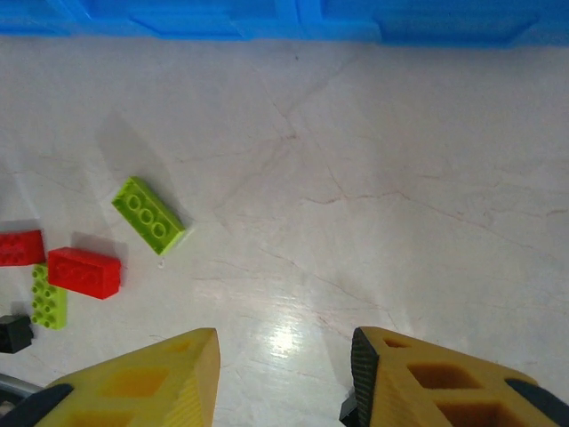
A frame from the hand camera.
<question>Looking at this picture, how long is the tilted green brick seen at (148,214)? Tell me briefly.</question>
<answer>Maybe 67 millimeters.</answer>
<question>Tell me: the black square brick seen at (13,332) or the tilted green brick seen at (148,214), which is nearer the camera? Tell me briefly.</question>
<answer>That would be the tilted green brick.</answer>
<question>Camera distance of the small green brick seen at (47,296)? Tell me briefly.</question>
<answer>I'd estimate 334 millimeters.</answer>
